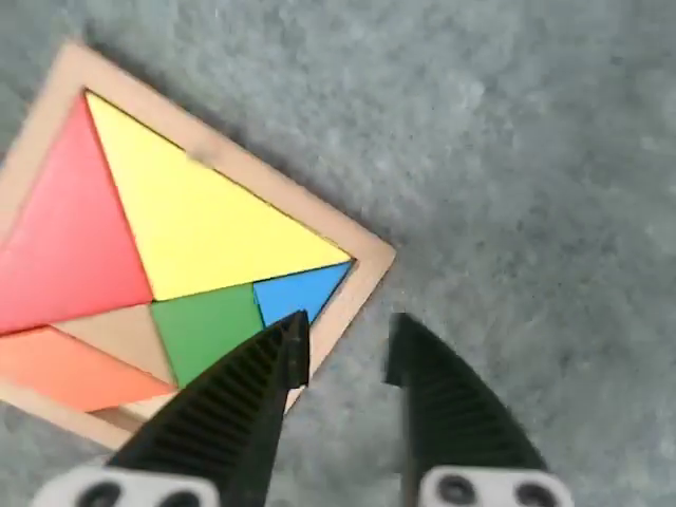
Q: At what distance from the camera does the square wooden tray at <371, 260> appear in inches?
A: 6.7 inches
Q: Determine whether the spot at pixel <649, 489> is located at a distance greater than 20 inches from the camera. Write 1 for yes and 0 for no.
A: 0
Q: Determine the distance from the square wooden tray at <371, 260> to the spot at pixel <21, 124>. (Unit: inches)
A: 4.9 inches
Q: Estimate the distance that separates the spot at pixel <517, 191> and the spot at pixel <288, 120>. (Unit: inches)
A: 3.4 inches
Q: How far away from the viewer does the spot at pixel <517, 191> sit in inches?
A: 7.0 inches
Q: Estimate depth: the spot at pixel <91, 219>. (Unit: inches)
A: 6.2 inches
